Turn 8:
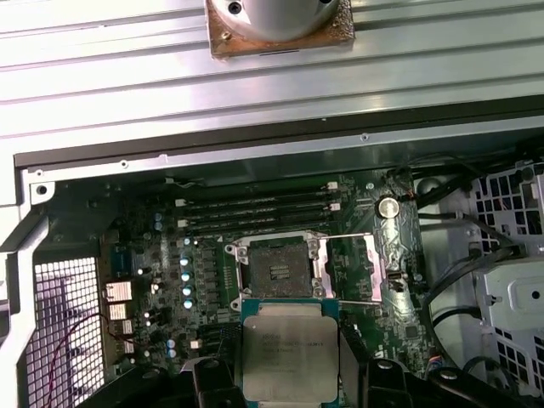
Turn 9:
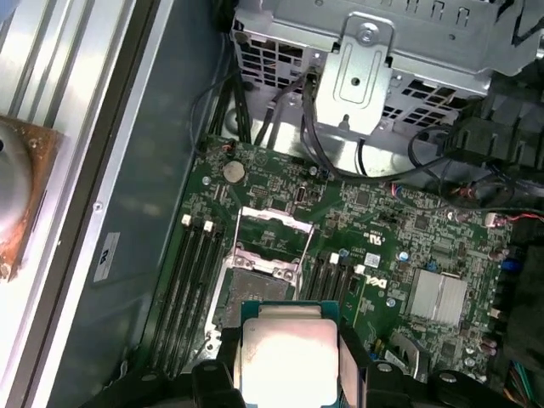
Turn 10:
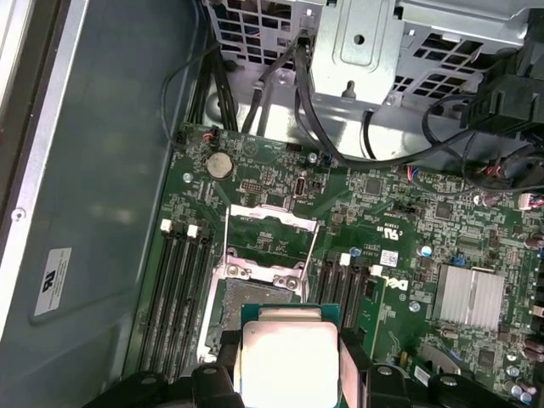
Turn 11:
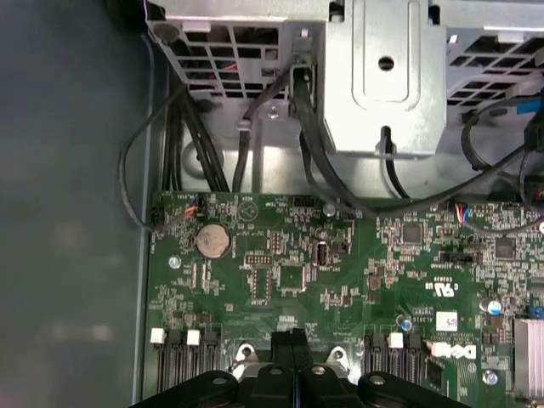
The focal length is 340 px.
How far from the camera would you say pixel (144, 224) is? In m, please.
0.184
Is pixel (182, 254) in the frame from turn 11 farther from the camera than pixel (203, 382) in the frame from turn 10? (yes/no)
Yes.
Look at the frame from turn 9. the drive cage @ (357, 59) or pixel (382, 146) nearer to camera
drive cage @ (357, 59)
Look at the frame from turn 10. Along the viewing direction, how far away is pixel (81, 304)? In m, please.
0.183
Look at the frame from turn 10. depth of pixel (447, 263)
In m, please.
0.262
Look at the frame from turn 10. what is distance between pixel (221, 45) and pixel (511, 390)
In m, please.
0.347
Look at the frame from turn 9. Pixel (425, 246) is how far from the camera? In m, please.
0.311
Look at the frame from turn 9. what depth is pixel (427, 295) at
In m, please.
0.298
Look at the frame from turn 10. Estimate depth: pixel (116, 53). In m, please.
0.155
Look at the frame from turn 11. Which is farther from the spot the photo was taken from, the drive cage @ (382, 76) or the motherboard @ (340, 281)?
motherboard
